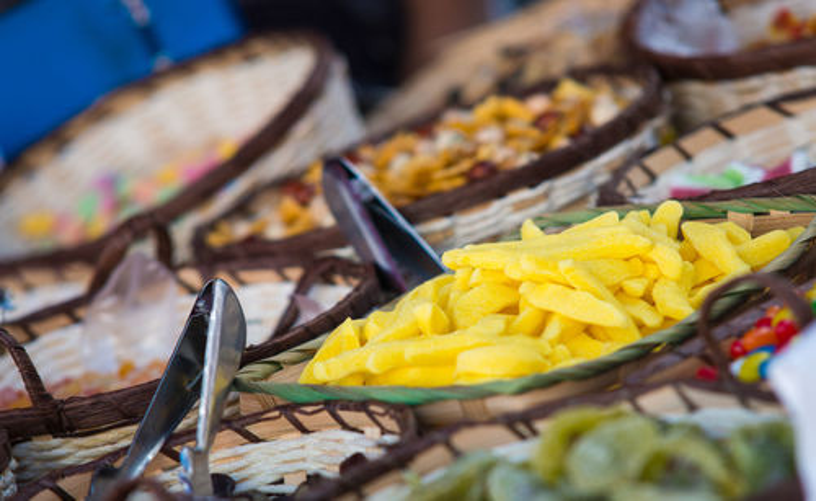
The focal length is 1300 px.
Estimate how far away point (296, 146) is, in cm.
125.4
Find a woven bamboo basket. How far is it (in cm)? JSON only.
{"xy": [492, 191], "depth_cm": 99.6}
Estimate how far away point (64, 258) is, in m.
1.180
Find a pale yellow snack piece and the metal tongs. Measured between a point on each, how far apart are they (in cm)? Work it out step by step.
Pale yellow snack piece: pixel (576, 305), depth ≈ 76.1 cm
Metal tongs: pixel (377, 229), depth ≈ 95.5 cm
Offset across the image ≈ 13.1 cm
Depth offset = 95.5 - 76.1 = 19.4 cm
Straight-line distance = √(offset across the image² + depth offset²) = √(13.1² + 19.4²) = 23.4 cm
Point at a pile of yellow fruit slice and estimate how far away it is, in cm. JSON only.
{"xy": [545, 299], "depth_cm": 77.1}
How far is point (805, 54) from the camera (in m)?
1.046
